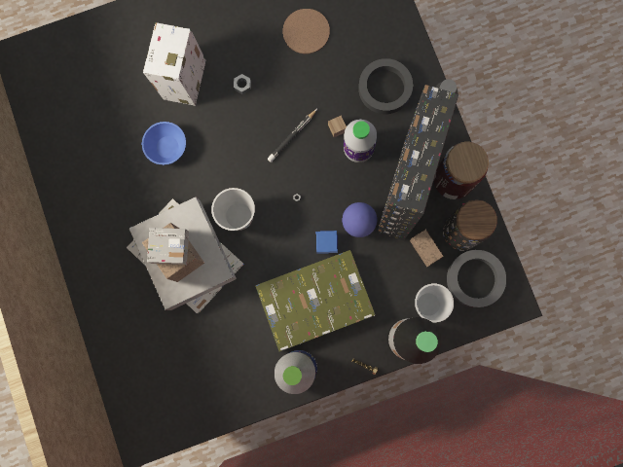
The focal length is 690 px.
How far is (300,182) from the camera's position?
137.0 cm

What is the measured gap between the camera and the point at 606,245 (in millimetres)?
2247

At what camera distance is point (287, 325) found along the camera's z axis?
1.30 meters

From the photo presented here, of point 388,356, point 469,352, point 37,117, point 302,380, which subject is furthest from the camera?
point 469,352

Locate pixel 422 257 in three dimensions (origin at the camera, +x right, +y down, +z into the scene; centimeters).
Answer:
(21.2, 4.5, 131.6)

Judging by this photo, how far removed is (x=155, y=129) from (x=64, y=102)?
202 millimetres

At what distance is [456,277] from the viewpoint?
1.31m

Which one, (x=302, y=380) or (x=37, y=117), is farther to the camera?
(x=37, y=117)

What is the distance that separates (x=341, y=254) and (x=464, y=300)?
248mm

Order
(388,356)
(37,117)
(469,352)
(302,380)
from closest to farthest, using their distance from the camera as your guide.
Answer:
(302,380) < (388,356) < (37,117) < (469,352)

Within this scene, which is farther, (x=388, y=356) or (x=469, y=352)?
(x=469, y=352)

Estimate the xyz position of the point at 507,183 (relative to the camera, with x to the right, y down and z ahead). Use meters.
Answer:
(0.650, -0.166, 2.287)

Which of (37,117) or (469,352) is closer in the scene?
(37,117)

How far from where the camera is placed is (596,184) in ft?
7.47

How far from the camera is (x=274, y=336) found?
4.254 feet

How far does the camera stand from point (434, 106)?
1.06m

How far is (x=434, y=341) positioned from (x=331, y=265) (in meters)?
0.34

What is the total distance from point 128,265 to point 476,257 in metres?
0.67

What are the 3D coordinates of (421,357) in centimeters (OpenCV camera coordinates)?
(17.7, 19.8, 110.7)

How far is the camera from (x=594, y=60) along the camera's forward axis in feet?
7.66

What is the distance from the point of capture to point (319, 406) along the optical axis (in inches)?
87.03

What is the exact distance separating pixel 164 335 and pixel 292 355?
0.30 m
